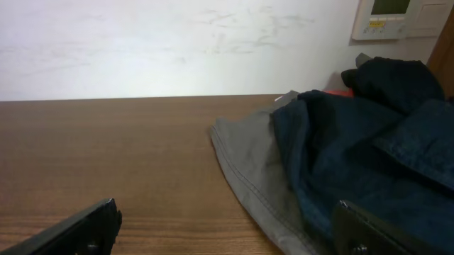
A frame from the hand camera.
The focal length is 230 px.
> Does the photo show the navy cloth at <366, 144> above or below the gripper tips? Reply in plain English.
The navy cloth at <366, 144> appears above the gripper tips in the photo.
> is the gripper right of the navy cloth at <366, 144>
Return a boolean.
false
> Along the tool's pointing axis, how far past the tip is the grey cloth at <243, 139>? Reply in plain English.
In the gripper's forward direction, the gap from the tips to the grey cloth at <243, 139> measures 30.4 cm.
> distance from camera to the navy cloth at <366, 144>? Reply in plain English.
The depth of the navy cloth at <366, 144> is 34.2 cm.
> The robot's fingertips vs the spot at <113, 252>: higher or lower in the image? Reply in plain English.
In the image, the robot's fingertips appear higher than the spot at <113, 252>.
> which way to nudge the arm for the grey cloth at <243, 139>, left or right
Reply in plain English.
To center on the grey cloth at <243, 139>, the arm must translate right.
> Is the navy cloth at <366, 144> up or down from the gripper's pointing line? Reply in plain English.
In the end effector's frame, the vertical direction toward the navy cloth at <366, 144> is down.
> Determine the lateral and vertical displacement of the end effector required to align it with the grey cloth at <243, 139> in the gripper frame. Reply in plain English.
The in-plane displacement from the gripper axis to the grey cloth at <243, 139> amounts to 3.2 cm right and 12.5 cm down.
